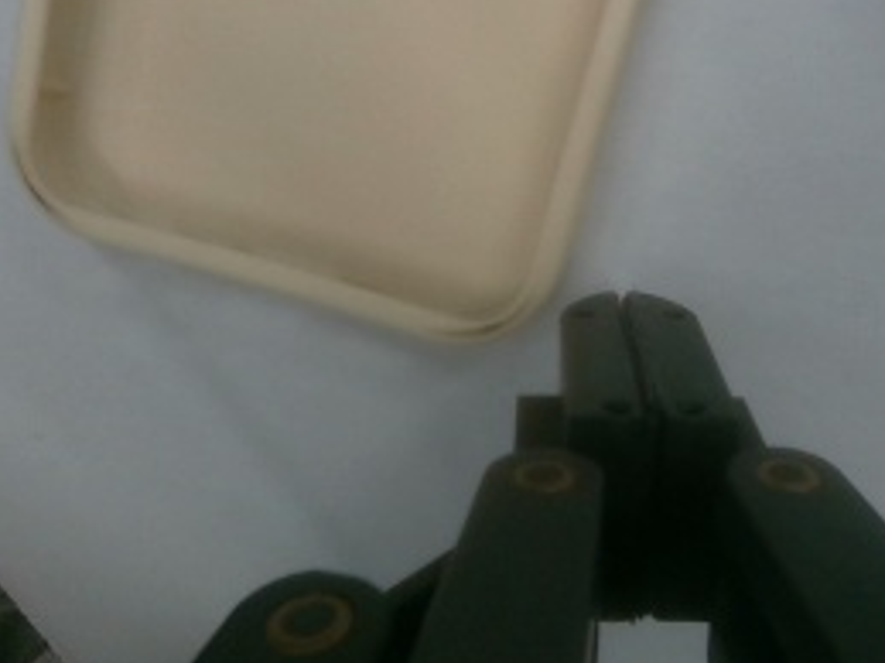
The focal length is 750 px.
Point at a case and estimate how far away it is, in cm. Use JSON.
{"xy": [326, 80], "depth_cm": 11.3}
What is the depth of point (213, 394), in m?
0.124
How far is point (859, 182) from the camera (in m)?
0.113
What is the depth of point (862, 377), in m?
0.118
